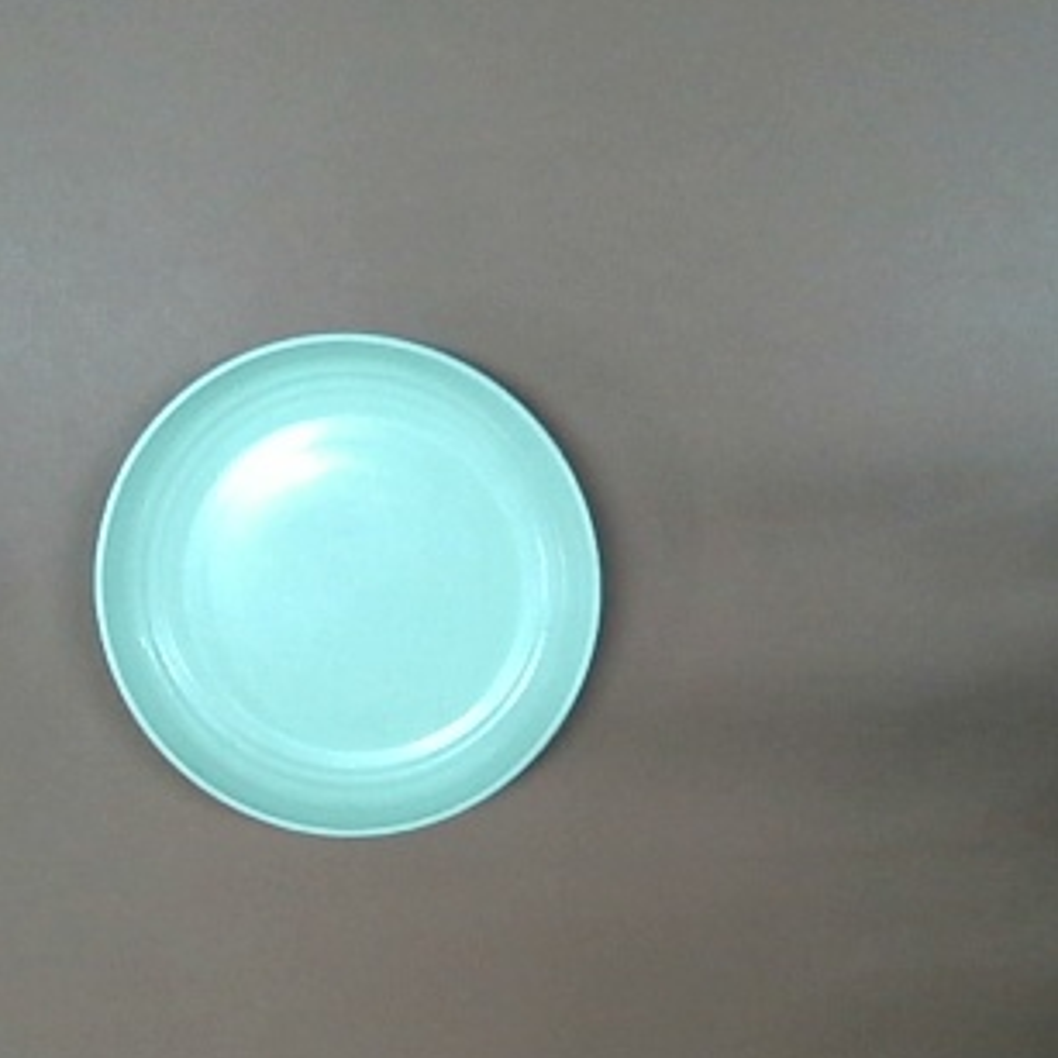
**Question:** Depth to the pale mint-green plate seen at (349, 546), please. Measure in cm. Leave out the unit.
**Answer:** 54.1

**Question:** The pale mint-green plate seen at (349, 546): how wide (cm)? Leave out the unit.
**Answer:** 19.8

